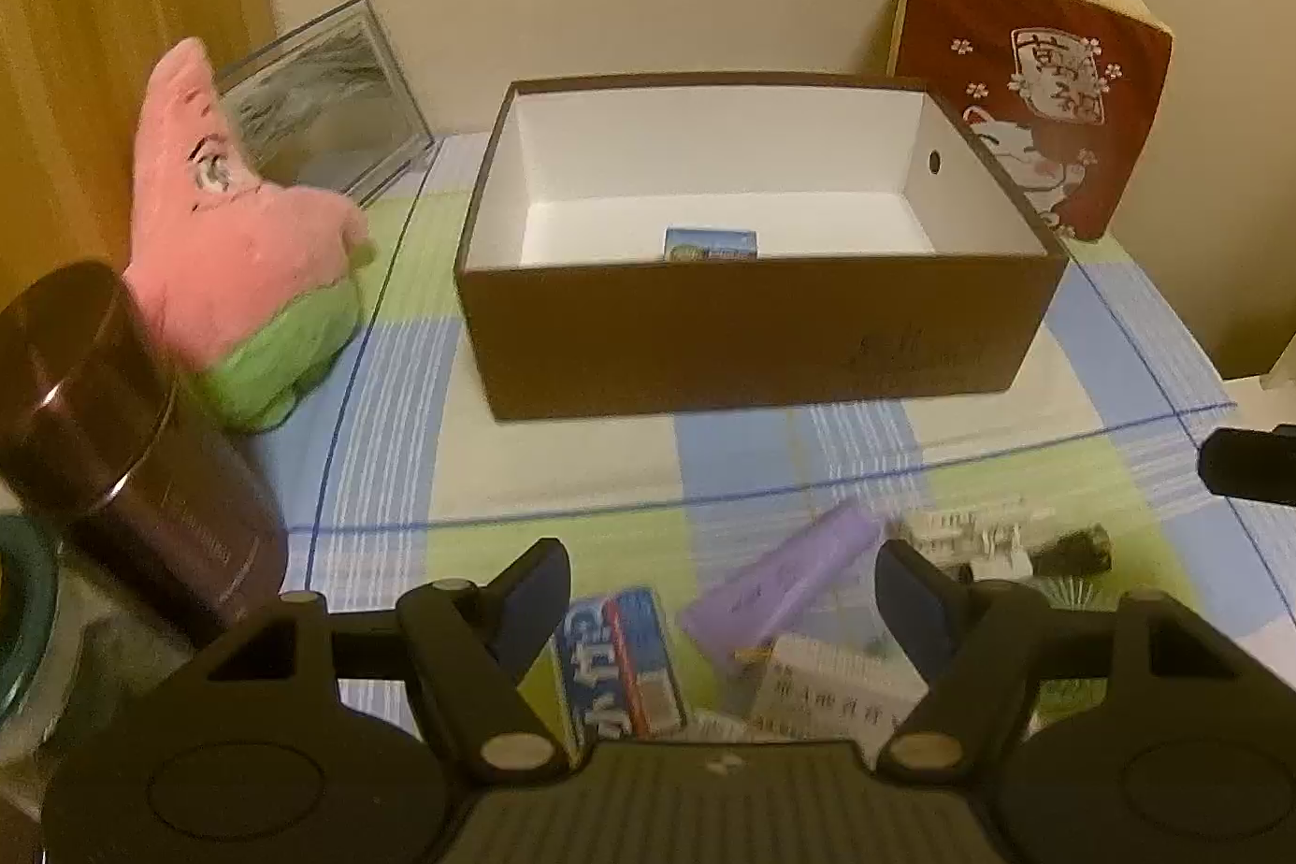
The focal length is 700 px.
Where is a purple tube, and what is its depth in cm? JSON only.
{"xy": [743, 610], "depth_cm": 33.4}
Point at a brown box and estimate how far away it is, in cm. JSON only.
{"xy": [905, 272], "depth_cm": 35.9}
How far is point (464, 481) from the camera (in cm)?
38.6
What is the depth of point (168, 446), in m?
0.235
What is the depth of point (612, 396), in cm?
40.9
